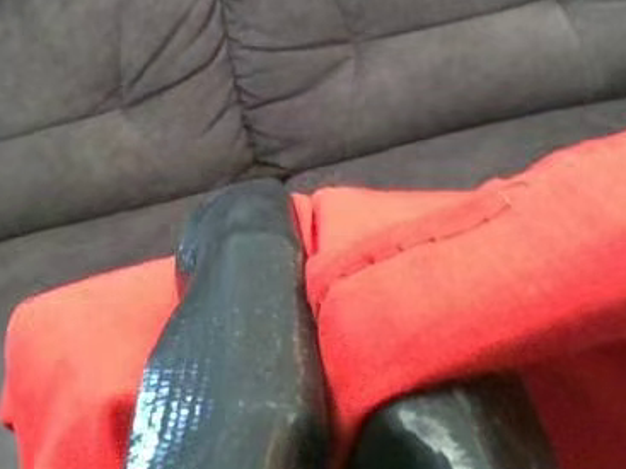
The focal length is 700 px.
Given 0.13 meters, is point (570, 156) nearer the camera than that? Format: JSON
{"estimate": true}
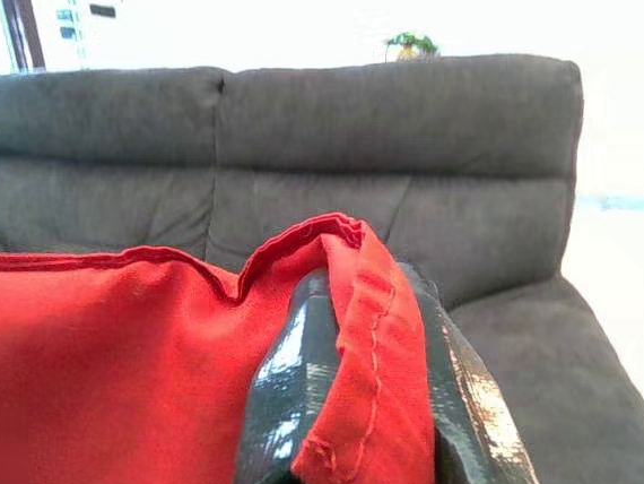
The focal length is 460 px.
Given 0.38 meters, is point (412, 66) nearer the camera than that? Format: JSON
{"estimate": false}
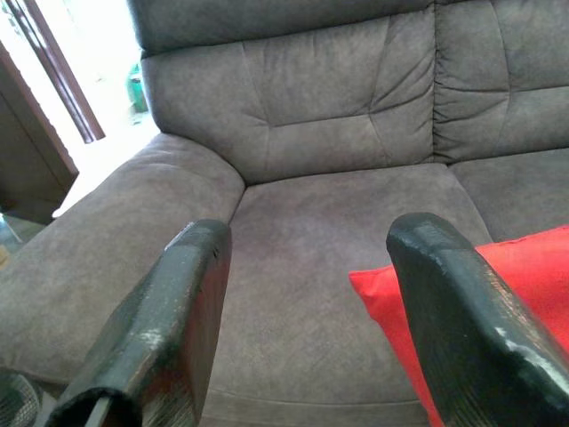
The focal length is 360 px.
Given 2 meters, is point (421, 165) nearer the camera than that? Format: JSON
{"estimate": true}
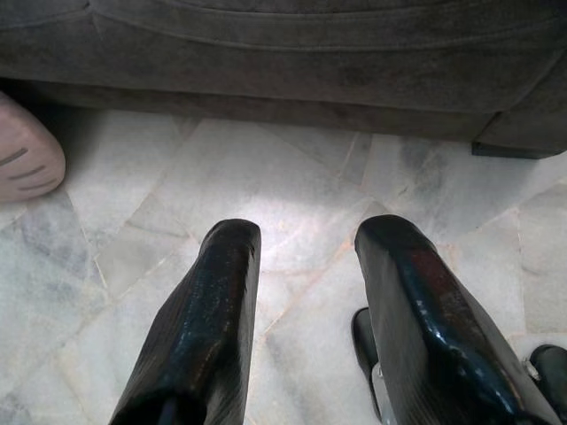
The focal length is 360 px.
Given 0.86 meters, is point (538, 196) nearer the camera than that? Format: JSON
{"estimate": true}
